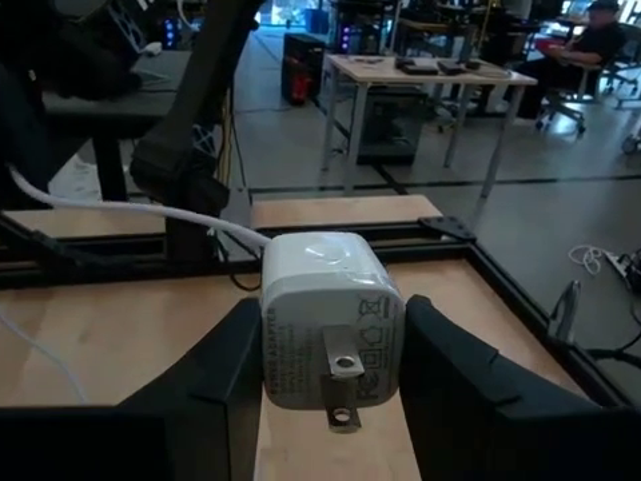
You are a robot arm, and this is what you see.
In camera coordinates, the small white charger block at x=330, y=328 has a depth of 92 millimetres.
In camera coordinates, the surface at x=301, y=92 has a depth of 4227 millimetres.
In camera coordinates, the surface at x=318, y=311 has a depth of 91 millimetres.
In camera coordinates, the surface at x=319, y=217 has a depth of 646 millimetres.
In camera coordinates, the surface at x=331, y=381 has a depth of 90 millimetres.
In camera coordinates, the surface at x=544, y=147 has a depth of 3744 millimetres.
